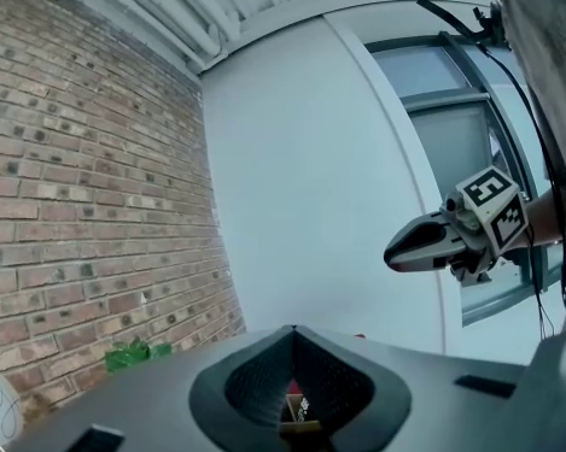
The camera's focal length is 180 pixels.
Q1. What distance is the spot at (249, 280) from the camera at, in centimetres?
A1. 99.9 centimetres.

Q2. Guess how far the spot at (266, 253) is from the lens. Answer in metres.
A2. 0.966 metres.

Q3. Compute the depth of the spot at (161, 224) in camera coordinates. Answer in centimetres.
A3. 69.9 centimetres.

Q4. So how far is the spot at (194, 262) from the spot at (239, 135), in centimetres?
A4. 78.2 centimetres.

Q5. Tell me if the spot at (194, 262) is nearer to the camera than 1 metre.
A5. Yes.

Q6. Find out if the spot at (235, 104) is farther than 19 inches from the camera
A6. Yes.

